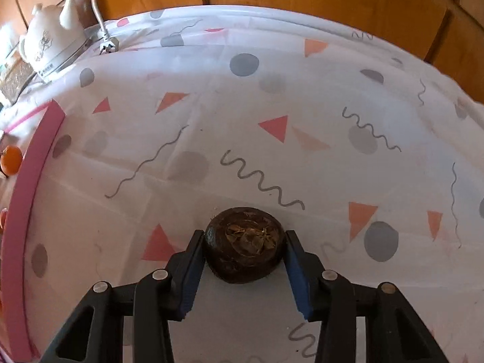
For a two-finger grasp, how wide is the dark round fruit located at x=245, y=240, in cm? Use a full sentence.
In reality, the dark round fruit located at x=245, y=240 is 4.3cm wide.
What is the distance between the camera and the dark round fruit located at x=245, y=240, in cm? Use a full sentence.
The distance between the camera and the dark round fruit located at x=245, y=240 comes out to 10.3cm.
